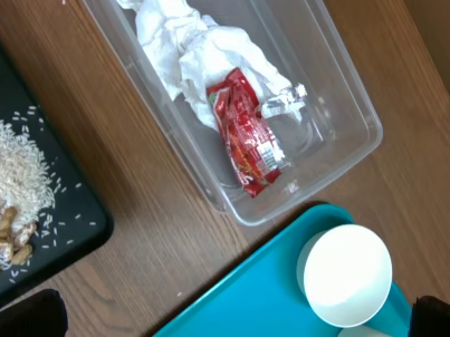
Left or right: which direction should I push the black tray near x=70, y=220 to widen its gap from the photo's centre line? left
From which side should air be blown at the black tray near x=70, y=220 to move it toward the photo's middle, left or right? left
